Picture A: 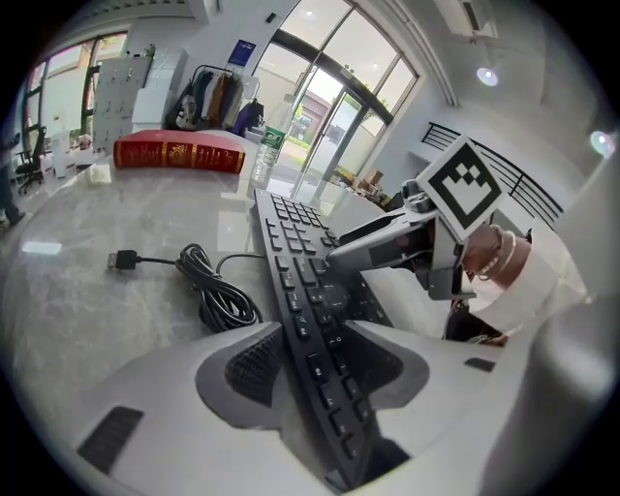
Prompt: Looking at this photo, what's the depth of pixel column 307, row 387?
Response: Close to 7.0 cm.

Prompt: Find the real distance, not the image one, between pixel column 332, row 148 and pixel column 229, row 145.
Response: Somewhere around 386.1 cm.

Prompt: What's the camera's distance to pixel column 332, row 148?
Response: 324.9 cm.

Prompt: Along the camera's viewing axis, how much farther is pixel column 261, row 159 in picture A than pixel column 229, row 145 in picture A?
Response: 13.3 cm, approximately.

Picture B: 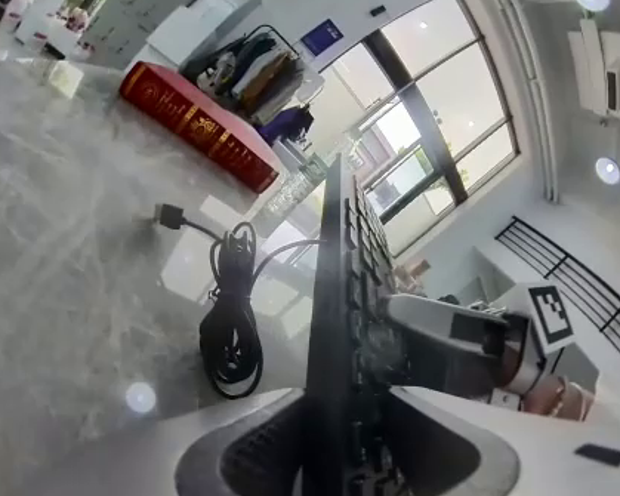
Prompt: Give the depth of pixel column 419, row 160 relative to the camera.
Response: Looks like 361.4 cm.

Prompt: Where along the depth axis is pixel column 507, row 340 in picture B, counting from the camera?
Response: 12.5 cm, roughly.

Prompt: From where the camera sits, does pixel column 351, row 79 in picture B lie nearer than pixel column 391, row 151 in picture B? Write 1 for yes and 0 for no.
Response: 1

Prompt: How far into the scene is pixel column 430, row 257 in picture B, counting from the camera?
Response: Maybe 435.8 cm.

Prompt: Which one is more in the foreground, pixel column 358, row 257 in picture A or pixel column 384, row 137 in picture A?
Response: Pixel column 358, row 257 in picture A is closer.

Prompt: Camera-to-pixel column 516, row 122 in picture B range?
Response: Estimated at 318.2 cm.

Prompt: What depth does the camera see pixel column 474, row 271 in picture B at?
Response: Roughly 481.3 cm.

